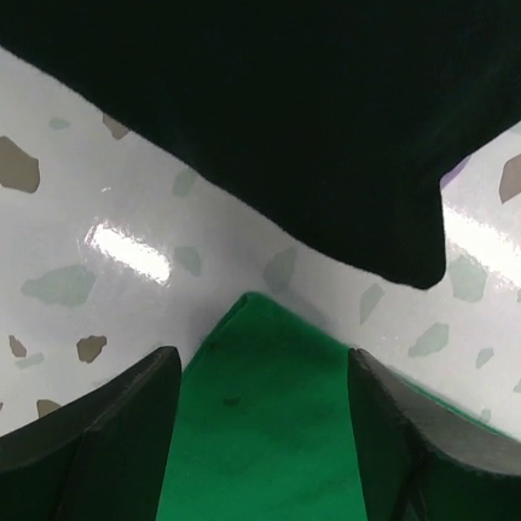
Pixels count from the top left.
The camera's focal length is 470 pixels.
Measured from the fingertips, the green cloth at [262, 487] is 62 millimetres away.
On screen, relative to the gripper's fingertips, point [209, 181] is higher.
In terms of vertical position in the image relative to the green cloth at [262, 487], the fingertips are further up.
